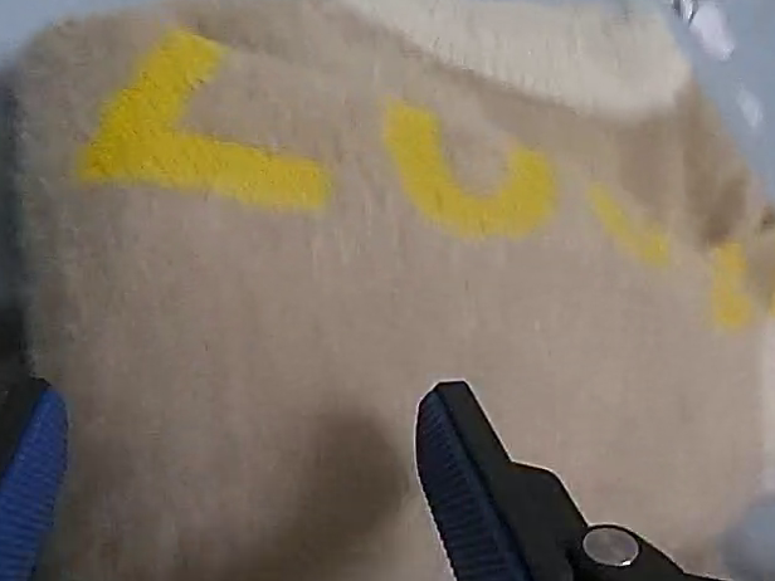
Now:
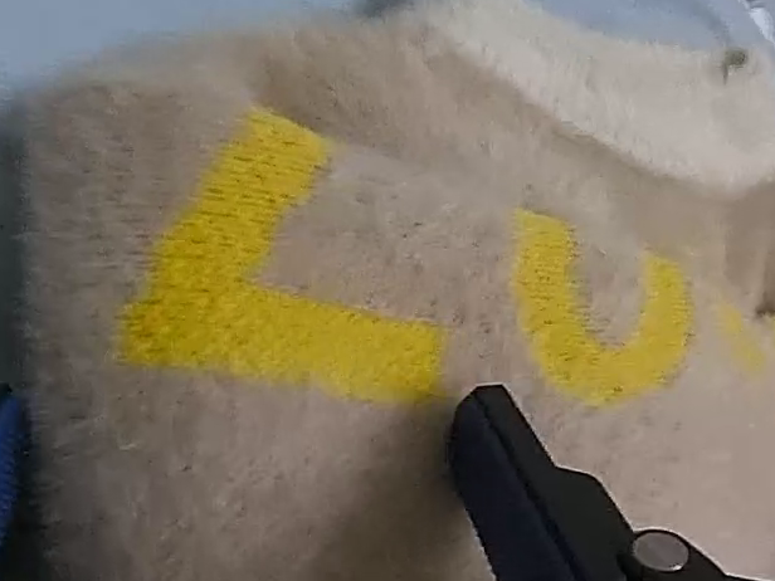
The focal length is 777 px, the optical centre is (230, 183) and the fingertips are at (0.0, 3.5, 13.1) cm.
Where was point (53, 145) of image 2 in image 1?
[35, 59]
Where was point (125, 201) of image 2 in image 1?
[84, 86]
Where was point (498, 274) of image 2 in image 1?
[370, 132]
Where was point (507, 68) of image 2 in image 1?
[394, 21]
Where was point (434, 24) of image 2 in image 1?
out of view
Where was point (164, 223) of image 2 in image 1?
[109, 95]
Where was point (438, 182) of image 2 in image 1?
[316, 73]
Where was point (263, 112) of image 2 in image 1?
[183, 31]
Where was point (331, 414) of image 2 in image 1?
[231, 209]
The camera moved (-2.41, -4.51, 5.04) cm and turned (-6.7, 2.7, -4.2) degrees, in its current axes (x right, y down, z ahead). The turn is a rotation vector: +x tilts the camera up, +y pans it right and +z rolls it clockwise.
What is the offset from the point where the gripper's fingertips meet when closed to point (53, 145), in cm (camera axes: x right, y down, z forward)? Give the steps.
Match in image 1: (35, 59)
Lens distortion: small
Without the rotation = (35, 59) rotated by (6.7, -2.7, 4.2) degrees = (3, -55)
Parallax in y = -55 - 145 = -200 px
Pixels from centre = -55 - 183 = -238 px
Depth = (focal length * move down - pixels from centre * move ahead) / parallax = (777 * (-4.51) - (-238) * 5.04) / (-200) = (-3504.27 - (-1199.52)) / (-200) = -2304.75 / (-200) = 11.5 cm
Right of the camera = (x - centre x) * depth / focal length = (53 - 230) * 11.5 / 777 = -2.6 cm
Down from the camera = (y - centre y) * depth / focal length = (145 - 183) * 11.5 / 777 = -0.6 cm
Offset = (right, down, depth) - fingertips = (-2.6, -0.6, 11.5) - (0.0, 3.5, 13.1) = (-2.6, -4.1, -1.6) cm
Between the fingers? no
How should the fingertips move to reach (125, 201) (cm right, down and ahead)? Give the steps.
Match in image 1: (84, 86)
Lens distortion: small
Without the rotation = (84, 86) rotated by (6.7, -2.7, 4.2) degrees = (53, -22)
Parallax in y = -22 - 201 = -223 px
Pixels from centre = -22 - 183 = -205 px
Depth = (focal length * move down - pixels from centre * move ahead) / parallax = (777 * (-4.51) - (-205) * 5.04) / (-223) = (-3504.27 - (-1033.2)) / (-223) = -2471.07 / (-223) = 11.1 cm
Right of the camera = (x - centre x) * depth / focal length = (125 - 230) * 11.1 / 777 = -1.5 cm
Down from the camera = (y - centre y) * depth / focal length = (201 - 183) * 11.1 / 777 = 0.3 cm
Offset = (right, down, depth) - fingertips = (-1.5, 0.3, 11.1) - (0.0, 3.5, 13.1) = (-1.5, -3.2, -2.0) cm
Between the fingers? no
